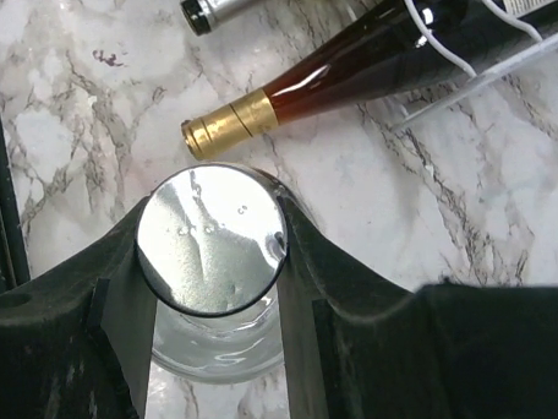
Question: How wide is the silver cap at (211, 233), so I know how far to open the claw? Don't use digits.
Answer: Thirty-three millimetres.

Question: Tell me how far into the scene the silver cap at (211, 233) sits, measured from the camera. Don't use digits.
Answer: One hundred eight millimetres.

